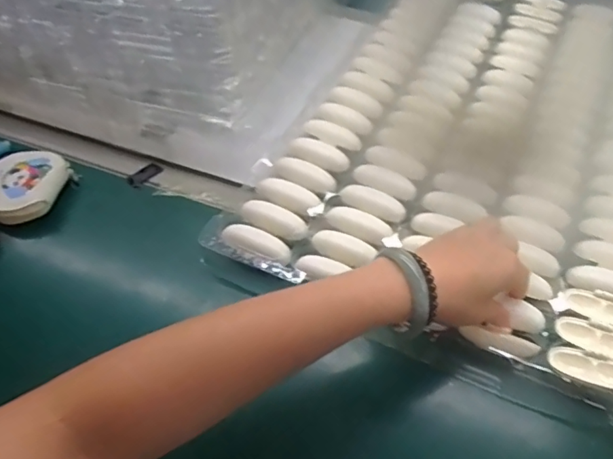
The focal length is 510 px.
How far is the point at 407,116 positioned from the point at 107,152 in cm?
33.7

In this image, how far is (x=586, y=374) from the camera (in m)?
0.370

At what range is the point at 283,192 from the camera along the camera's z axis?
509 millimetres

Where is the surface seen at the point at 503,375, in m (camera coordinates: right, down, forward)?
(0.160, 0.119, 0.396)

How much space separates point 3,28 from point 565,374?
2.120 ft

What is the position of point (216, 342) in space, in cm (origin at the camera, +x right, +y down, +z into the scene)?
(-5.2, 6.8, 32.0)

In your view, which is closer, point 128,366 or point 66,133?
point 128,366

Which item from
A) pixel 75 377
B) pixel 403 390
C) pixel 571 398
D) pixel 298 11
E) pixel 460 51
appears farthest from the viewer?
pixel 460 51

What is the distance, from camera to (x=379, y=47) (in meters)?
0.667

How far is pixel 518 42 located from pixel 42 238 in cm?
59.3

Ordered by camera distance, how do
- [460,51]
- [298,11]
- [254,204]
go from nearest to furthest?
[254,204], [298,11], [460,51]

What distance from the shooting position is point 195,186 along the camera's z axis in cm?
55.0

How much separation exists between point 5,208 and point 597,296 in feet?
1.785

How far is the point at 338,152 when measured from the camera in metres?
0.524

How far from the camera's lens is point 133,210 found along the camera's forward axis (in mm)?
556

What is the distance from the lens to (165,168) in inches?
22.16

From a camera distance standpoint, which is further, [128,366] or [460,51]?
[460,51]

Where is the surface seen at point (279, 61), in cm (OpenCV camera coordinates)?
(-2.5, -17.4, 53.6)

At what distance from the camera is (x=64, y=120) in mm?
628

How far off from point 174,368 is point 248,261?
15.0 centimetres

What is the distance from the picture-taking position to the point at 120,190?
551 millimetres

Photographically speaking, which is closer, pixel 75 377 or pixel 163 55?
pixel 75 377

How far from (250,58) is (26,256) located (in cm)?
29.1
